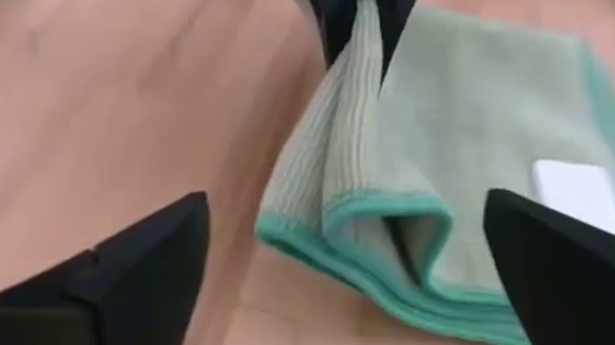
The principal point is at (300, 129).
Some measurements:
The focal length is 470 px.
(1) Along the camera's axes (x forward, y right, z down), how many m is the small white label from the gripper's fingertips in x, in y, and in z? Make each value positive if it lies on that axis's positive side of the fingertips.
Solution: (0.108, 0.118, 0.010)
